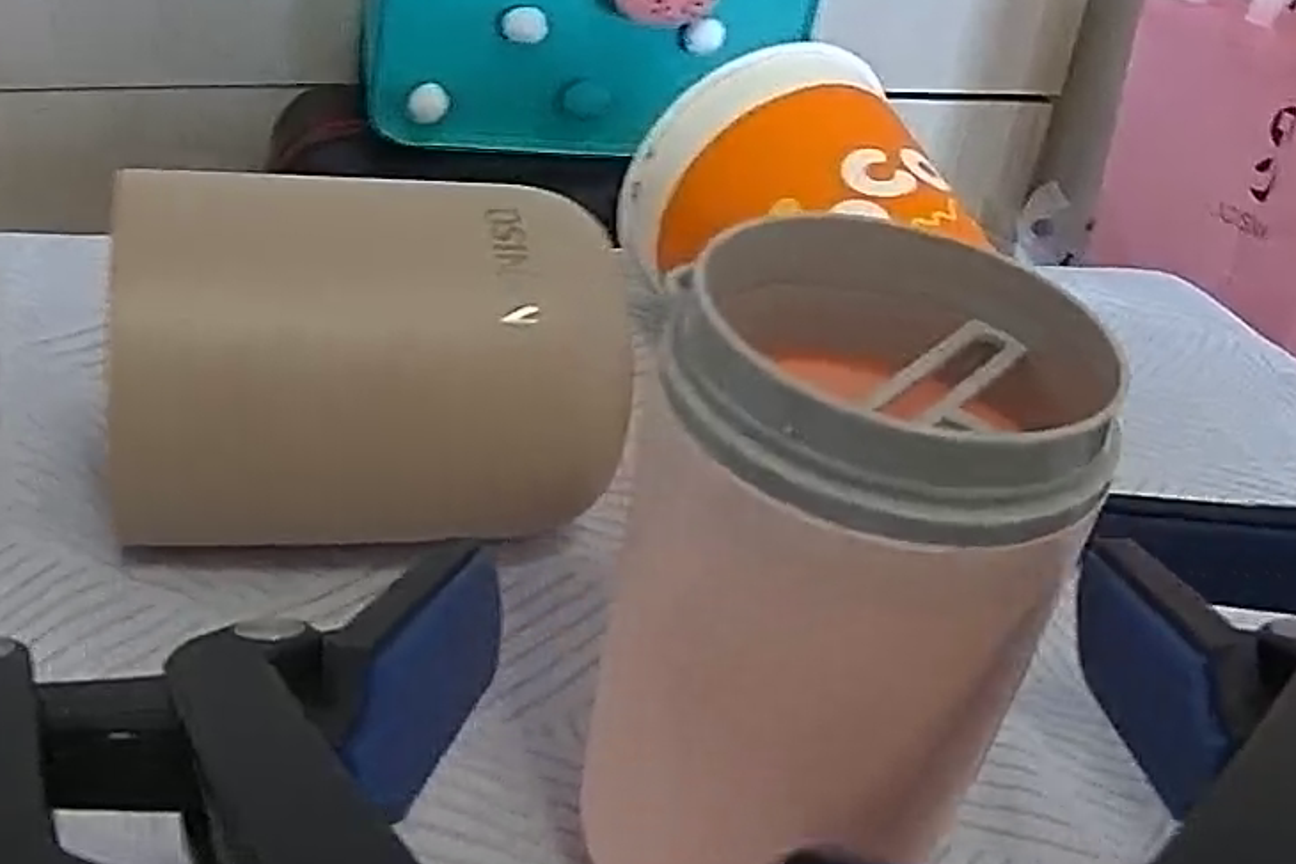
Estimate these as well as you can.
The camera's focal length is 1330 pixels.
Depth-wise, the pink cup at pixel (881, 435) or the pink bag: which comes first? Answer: I'd say the pink cup.
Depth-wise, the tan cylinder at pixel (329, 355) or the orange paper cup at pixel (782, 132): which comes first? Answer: I'd say the tan cylinder.
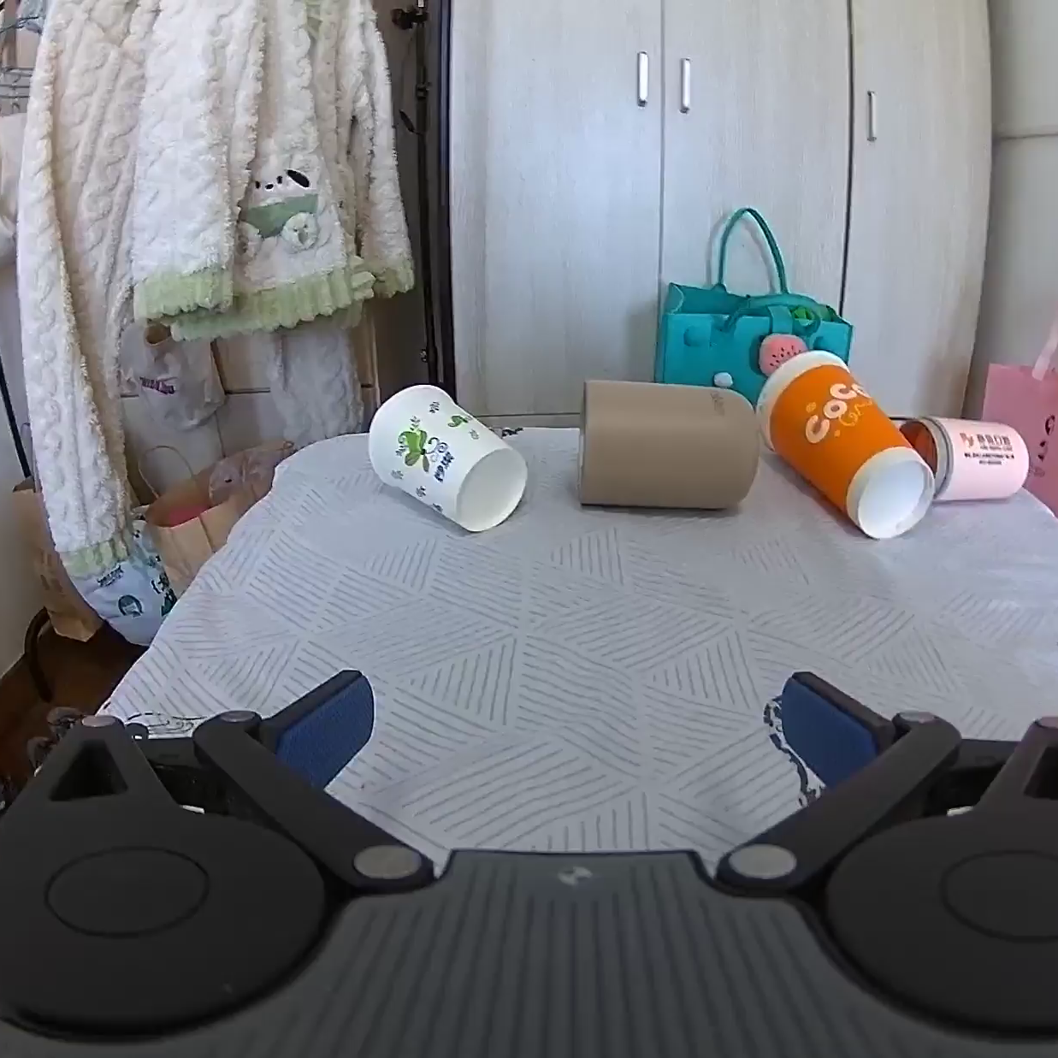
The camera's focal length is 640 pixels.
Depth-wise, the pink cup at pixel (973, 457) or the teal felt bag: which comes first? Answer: I'd say the pink cup.
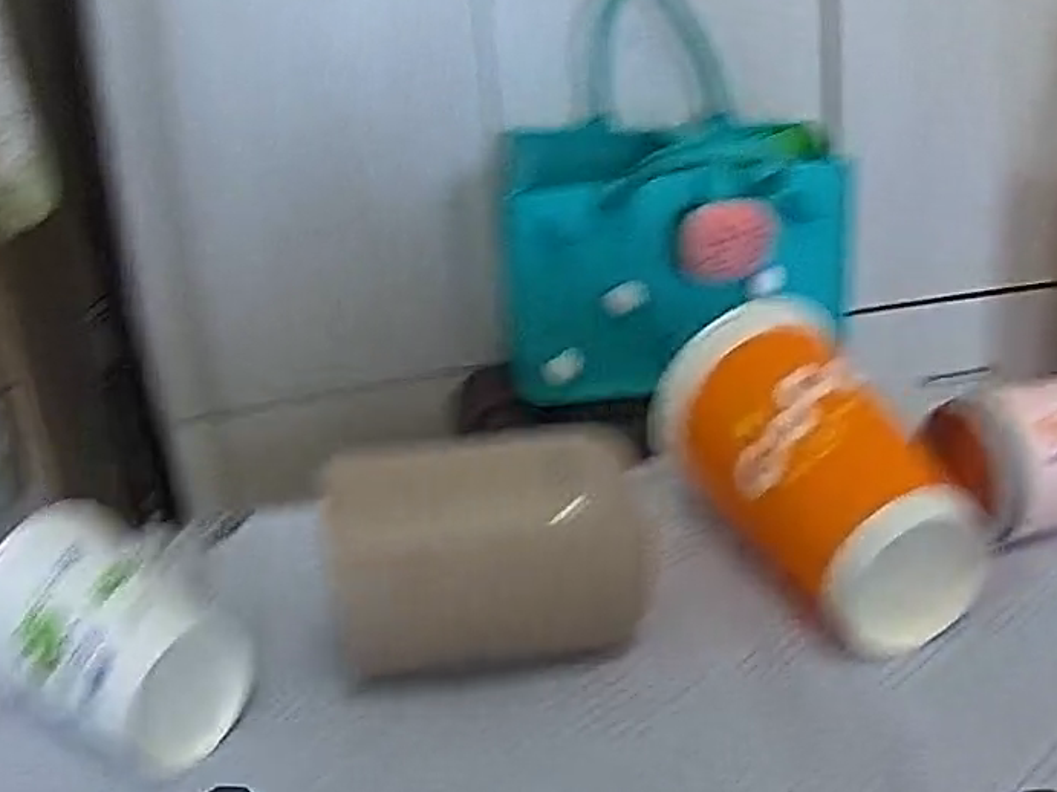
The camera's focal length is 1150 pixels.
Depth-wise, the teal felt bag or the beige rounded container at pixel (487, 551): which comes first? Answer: I'd say the beige rounded container.
